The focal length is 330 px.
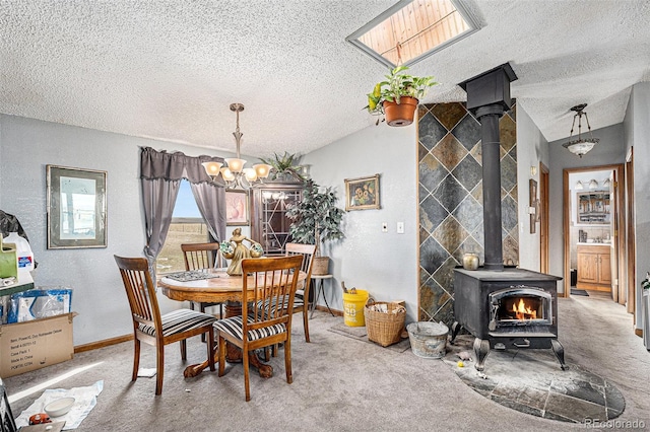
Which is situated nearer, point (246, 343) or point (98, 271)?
point (246, 343)

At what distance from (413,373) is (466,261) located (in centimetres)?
109

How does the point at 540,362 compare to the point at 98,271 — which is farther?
the point at 98,271

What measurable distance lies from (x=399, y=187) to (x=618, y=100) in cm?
268

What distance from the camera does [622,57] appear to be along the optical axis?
2.73 metres

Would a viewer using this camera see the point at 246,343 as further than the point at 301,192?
No

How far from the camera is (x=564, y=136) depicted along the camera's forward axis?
4.99 metres

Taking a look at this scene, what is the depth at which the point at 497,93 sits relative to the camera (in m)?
2.81

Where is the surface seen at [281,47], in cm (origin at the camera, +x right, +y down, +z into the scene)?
(-30, -118, 231)

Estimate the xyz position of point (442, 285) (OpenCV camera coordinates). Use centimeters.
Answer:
(121, 71, 341)

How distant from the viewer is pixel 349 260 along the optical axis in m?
4.16

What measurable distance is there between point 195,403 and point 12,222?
2.15 metres

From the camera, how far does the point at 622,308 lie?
442 centimetres

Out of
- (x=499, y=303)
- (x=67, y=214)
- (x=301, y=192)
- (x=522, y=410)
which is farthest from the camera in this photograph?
(x=301, y=192)

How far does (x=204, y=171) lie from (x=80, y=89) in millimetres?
1605

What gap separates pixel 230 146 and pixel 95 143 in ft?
4.67

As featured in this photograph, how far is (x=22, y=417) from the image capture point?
6.70 feet

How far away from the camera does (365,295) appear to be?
3.81 meters

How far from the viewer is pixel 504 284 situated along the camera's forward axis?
256 cm

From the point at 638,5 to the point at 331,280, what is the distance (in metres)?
3.70

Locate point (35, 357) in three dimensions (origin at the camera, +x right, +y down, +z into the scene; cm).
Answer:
(-238, 117, 273)

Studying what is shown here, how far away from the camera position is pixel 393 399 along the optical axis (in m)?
2.25

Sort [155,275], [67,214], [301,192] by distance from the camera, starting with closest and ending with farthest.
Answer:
[67,214], [155,275], [301,192]
